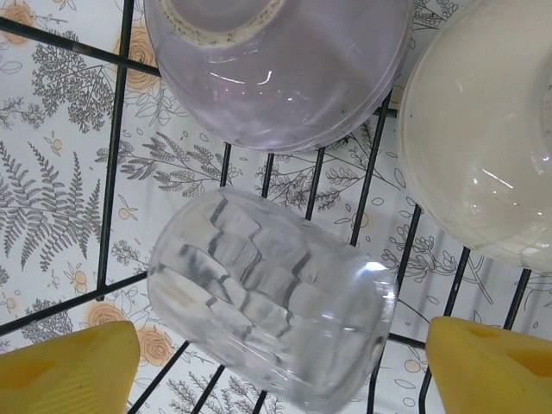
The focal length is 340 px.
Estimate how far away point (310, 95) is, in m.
0.12
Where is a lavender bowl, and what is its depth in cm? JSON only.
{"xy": [276, 69], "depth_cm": 10.9}
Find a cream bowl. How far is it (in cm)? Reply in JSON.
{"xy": [483, 129], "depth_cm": 10.0}
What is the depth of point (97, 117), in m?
0.23
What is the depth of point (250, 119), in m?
0.13
